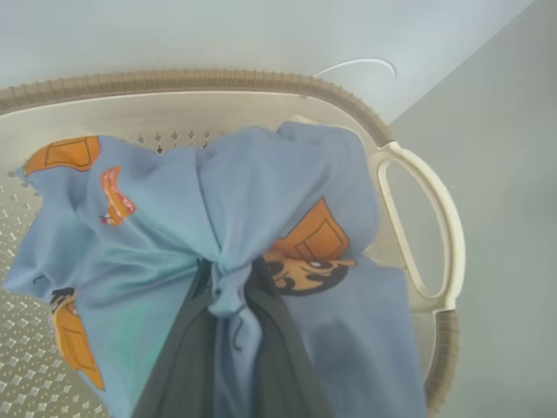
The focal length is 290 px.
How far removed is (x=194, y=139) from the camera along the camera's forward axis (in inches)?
7.86

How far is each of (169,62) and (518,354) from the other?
472 millimetres

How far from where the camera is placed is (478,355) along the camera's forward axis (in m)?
0.340

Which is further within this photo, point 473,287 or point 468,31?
point 473,287

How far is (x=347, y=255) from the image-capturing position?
11.1 cm

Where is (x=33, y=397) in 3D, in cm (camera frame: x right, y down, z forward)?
(-15.9, 12.4, 16.5)

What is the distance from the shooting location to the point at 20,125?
0.133 meters

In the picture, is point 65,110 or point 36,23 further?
point 65,110

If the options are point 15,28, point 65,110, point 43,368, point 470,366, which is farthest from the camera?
point 470,366

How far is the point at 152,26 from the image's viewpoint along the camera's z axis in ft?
0.438

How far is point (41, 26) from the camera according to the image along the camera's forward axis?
11.2 cm

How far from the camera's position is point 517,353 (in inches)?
14.19

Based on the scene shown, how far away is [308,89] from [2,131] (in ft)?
0.581

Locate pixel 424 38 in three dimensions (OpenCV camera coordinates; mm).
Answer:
(105, -123, 215)

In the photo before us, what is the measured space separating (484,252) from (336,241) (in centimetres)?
36.3

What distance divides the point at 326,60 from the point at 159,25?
117mm

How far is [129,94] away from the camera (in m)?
0.151
